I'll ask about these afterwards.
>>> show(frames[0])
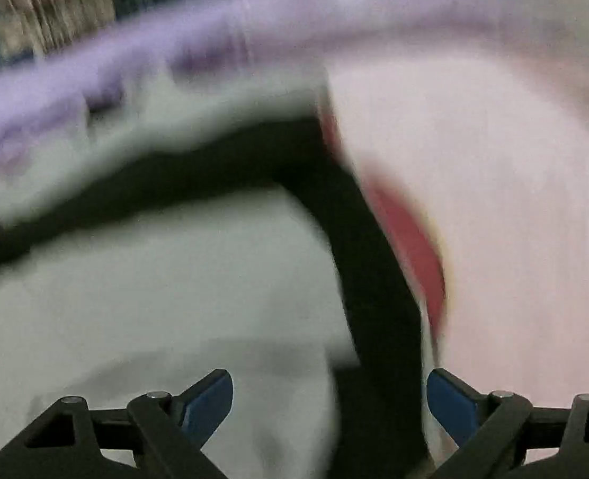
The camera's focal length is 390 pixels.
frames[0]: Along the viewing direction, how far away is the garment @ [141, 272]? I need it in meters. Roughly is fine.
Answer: It's roughly 0.31 m from the lens.
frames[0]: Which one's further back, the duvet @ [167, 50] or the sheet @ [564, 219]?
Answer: The duvet is more distant.
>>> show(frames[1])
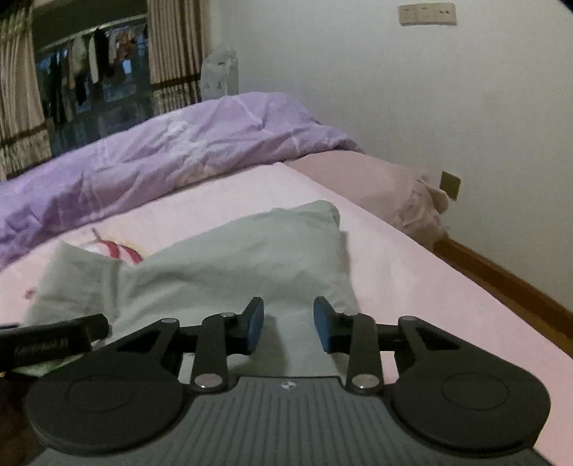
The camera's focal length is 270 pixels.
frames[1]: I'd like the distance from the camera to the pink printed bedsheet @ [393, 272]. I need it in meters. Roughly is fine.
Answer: Maybe 0.23 m.
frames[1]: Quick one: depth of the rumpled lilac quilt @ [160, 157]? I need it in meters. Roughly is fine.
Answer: About 0.41 m.
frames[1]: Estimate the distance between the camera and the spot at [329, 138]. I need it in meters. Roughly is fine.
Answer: 0.55 m or so.
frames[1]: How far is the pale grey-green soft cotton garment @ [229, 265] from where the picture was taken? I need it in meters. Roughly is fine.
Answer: About 0.18 m from the camera.
